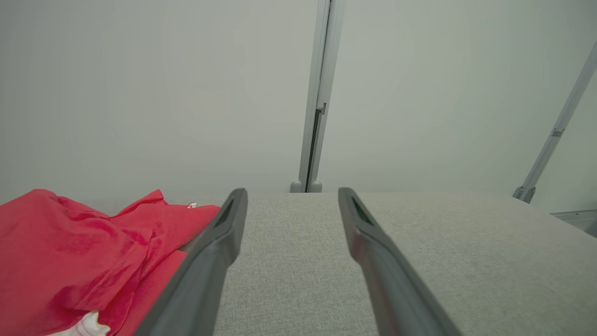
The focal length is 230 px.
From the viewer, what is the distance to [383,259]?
6.8 cm

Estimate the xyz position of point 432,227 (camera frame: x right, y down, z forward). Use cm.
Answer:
(21.6, 8.3, 36.7)

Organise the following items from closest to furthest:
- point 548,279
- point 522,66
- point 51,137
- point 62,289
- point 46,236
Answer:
point 62,289 < point 46,236 < point 548,279 < point 51,137 < point 522,66

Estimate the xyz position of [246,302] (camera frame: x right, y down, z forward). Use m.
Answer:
(-0.050, 0.121, 0.219)

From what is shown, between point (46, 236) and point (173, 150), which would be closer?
point (46, 236)

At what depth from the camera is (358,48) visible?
0.637 meters

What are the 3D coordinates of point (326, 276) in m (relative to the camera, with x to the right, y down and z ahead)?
(0.032, 0.112, 0.256)

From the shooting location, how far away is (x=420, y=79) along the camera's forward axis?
704mm

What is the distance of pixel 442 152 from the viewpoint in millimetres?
834

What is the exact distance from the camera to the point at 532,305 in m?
0.242

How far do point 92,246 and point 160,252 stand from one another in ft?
0.193

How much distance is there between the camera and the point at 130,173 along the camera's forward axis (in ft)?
2.161

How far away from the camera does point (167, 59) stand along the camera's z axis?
0.557 m

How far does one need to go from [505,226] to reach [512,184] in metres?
0.805

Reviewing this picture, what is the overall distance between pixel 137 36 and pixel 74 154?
363mm

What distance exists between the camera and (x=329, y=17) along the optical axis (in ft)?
1.963

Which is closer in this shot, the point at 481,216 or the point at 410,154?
the point at 481,216

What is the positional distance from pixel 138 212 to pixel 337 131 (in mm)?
584

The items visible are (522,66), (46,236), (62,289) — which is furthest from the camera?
(522,66)

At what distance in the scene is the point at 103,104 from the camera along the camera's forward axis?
0.567 meters

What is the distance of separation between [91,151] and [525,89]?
55.38 inches

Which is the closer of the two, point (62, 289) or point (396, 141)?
point (62, 289)

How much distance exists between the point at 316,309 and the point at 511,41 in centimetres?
99.4
